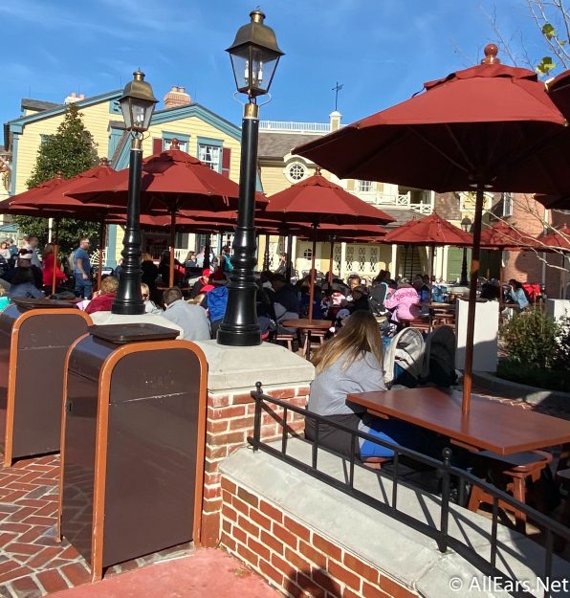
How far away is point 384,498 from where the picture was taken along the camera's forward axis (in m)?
2.89

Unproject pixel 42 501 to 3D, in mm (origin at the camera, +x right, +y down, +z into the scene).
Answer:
(-1680, 1405, 4121)

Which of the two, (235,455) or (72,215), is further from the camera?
(72,215)

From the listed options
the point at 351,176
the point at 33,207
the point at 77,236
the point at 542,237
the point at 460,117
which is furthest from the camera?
the point at 77,236

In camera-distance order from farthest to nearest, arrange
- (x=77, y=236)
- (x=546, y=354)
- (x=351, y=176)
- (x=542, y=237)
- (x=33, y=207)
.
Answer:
(x=77, y=236), (x=542, y=237), (x=33, y=207), (x=546, y=354), (x=351, y=176)

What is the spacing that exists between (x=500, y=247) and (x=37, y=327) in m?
12.8

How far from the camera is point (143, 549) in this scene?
3.33m

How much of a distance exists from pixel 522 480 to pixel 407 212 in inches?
1239

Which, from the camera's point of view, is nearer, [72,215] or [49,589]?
[49,589]

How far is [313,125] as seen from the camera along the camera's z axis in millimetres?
38094

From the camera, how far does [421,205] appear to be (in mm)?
33625

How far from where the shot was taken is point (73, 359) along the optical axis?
3467 millimetres

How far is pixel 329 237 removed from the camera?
55.8 ft

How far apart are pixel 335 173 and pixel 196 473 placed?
7.28ft

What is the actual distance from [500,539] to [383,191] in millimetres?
33310

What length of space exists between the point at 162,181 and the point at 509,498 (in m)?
5.97

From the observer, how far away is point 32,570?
324cm

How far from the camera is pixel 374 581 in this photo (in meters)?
2.58

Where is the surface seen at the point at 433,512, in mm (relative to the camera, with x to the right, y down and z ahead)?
(711, 1020, 2844)

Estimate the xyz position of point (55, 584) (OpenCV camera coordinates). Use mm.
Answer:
(-1207, 1501, 3133)

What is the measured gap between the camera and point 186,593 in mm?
3109

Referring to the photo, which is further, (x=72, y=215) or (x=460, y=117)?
(x=72, y=215)

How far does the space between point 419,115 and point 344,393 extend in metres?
1.86
